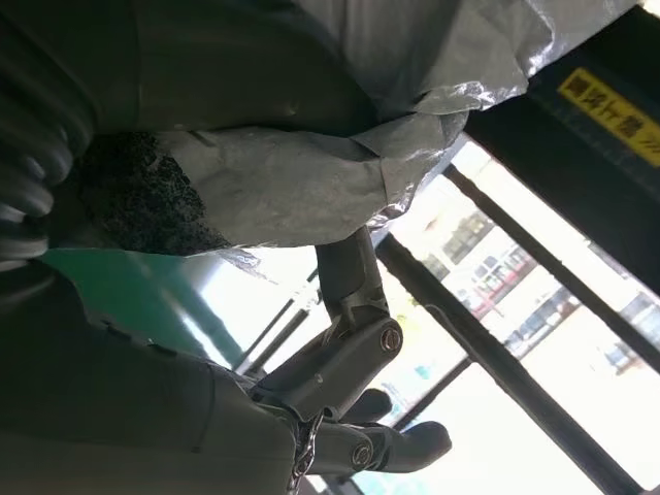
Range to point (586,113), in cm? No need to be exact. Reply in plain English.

The distance between the lens and point (586,113) is 31 centimetres.

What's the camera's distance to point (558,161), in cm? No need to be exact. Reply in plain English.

In camera coordinates, point (558,161) has a depth of 32 centimetres.

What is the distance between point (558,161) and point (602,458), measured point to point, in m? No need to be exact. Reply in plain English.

The estimated distance from point (602,458) to point (558,161) is 2.52 metres.

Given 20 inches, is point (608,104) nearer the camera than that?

yes

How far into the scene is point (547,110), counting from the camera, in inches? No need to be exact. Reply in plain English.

Point (547,110) has a depth from the camera of 13 inches.

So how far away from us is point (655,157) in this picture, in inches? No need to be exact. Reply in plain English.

In this image, the depth of point (655,157) is roughly 11 inches.

